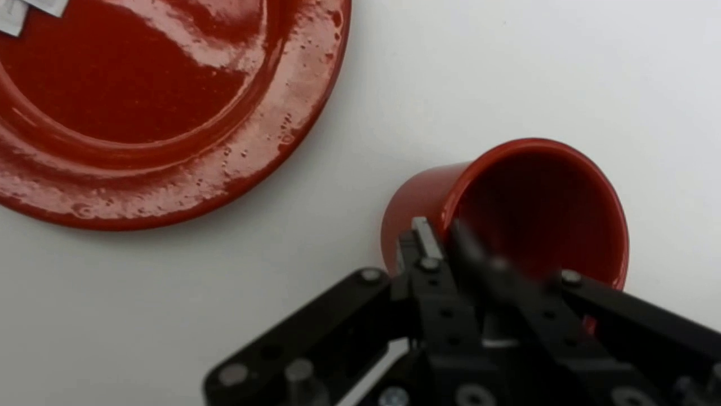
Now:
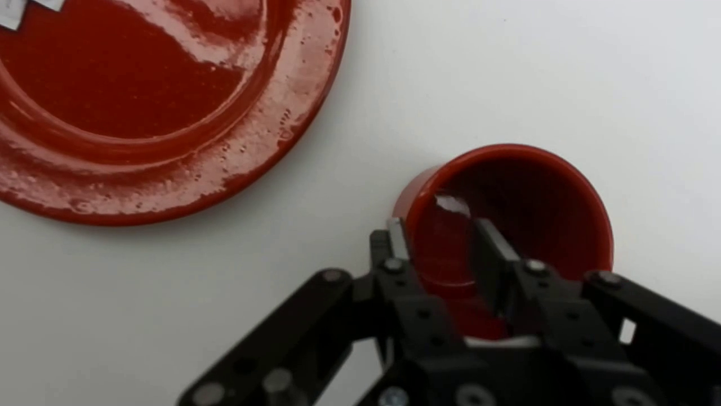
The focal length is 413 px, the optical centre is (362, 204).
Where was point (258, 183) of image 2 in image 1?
[260, 187]
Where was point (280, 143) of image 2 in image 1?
[282, 147]
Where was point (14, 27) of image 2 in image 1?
[16, 33]
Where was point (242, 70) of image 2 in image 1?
[243, 74]
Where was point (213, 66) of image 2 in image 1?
[214, 71]
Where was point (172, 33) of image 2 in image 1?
[174, 38]
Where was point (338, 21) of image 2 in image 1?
[338, 25]
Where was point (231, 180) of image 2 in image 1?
[233, 184]
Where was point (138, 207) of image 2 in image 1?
[140, 212]
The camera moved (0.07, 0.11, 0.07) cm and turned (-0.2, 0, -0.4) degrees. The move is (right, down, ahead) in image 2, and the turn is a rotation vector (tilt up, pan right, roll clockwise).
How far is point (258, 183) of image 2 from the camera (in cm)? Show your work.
Same point in image 1: (260, 187)
Lens distortion: small
With the camera's turn undone = (260, 187) rotated by (0.2, 0, 0.4) degrees = (260, 185)
Shift in x = 260 − 258 = 2 px, too small to triangulate
Estimated depth ≈ 25.7 cm
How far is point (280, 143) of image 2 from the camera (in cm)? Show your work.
Same point in image 1: (282, 147)
Lens distortion: small
With the camera's turn undone = (282, 147) rotated by (0.2, 0, 0.4) degrees = (282, 145)
Shift in x = 282 − 280 = 2 px, too small to triangulate
Estimated depth ≈ 23.9 cm
